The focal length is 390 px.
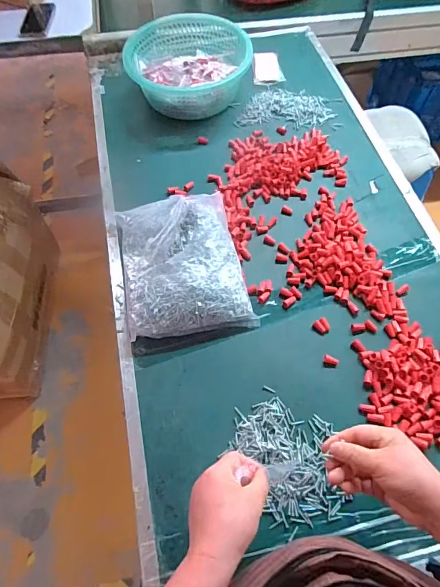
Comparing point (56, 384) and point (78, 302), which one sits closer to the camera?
point (56, 384)

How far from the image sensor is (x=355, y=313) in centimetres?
65.3

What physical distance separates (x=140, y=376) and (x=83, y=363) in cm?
83.6

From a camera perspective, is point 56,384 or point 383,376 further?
point 56,384

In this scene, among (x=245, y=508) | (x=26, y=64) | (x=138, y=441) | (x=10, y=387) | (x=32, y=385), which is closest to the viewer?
(x=245, y=508)

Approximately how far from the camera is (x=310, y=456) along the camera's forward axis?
54.1 cm

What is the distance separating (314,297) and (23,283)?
0.924 m

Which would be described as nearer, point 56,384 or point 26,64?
point 56,384

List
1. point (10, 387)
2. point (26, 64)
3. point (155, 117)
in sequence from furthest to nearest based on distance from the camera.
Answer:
1. point (26, 64)
2. point (10, 387)
3. point (155, 117)

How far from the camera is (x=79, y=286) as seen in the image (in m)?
1.879

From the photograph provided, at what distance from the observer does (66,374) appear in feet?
4.403

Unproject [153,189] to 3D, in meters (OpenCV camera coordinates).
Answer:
(-0.137, -0.214, 0.801)

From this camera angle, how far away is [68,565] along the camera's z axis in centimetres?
112.0

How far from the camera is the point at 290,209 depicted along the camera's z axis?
75.6 centimetres

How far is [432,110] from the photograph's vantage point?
1784 mm

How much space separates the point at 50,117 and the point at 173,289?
6.131 feet

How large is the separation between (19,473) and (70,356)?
38.9cm

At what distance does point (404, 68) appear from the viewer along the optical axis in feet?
5.642

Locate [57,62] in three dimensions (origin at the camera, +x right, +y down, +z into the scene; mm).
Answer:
(-919, -1307, 2210)

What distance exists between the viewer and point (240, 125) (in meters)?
0.866

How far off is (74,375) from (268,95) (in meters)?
1.057

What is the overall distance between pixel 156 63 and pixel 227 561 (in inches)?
37.98

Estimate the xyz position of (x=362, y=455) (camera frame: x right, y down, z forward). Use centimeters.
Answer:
(15.3, 17.4, 41.9)
